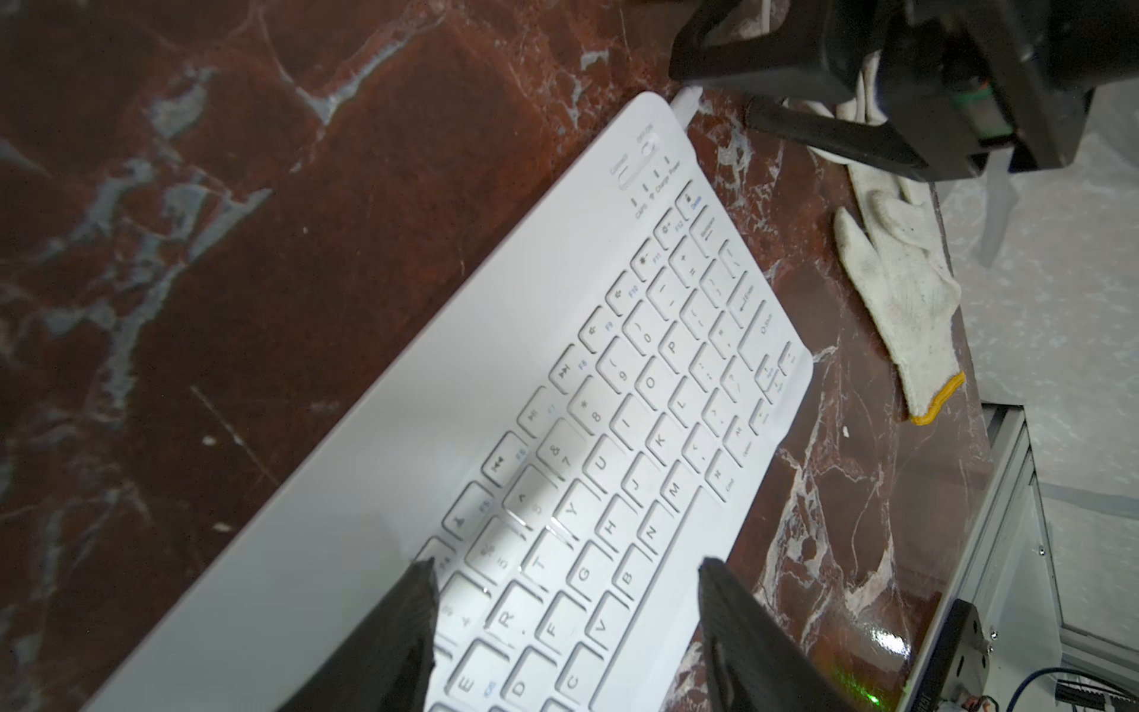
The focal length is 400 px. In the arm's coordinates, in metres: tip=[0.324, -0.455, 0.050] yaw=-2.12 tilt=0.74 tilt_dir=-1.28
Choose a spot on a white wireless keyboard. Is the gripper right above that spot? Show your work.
White wireless keyboard: at (555, 451)
Spot straight below the gripper: (513, 535)
Error right in the image ≈ 0.014 m
Error up in the image ≈ 0.023 m
Image right, in the arm's axes = (cos(yaw), sin(yaw)) = (cos(-2.12), sin(-2.12)) = (-0.522, -0.853)
Image up, in the arm's axes = (-sin(yaw), cos(yaw)) = (0.853, -0.522)
Move = error right · image right + error up · image up = 0.014 · (-0.522, -0.853) + 0.023 · (0.853, -0.522) = (0.012, -0.024) m
New position = tip + move = (0.324, -0.455) + (0.012, -0.024) = (0.336, -0.479) m
Length of the move = √(0.012² + (-0.024)²) = 0.027 m
Lined up (within 0.02 m)? 0.027 ≥ 0.02, so no
